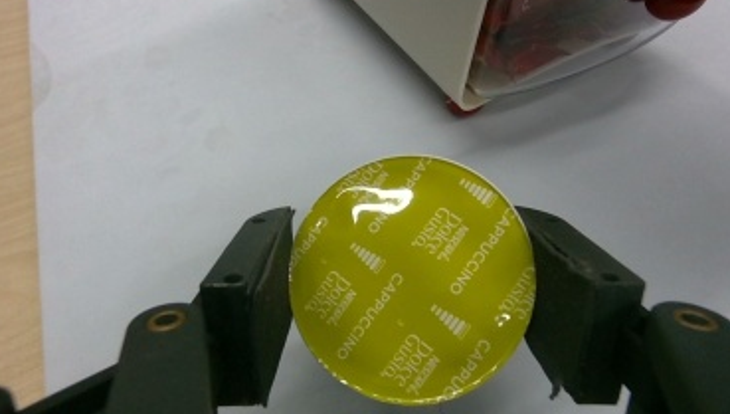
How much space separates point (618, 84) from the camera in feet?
0.639

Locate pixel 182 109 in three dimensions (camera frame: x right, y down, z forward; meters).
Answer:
(-0.079, -0.042, 0.186)

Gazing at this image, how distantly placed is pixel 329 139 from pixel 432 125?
0.043 meters

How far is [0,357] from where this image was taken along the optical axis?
0.141 m

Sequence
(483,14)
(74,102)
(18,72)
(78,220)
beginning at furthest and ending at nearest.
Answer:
1. (18,72)
2. (74,102)
3. (78,220)
4. (483,14)

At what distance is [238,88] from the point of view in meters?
0.194

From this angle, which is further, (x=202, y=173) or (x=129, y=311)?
(x=202, y=173)

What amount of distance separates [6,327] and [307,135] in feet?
0.414

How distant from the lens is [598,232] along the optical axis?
150 millimetres

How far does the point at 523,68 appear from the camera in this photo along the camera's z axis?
0.154m

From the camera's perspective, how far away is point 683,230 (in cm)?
15.1

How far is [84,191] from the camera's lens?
162 millimetres

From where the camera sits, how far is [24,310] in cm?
15.1

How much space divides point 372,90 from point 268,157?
0.057 metres

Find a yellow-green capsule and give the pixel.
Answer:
[412, 278]

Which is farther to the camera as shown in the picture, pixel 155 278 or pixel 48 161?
pixel 48 161

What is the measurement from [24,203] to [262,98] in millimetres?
108

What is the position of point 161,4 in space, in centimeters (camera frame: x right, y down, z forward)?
(-11.2, -11.1, 23.4)
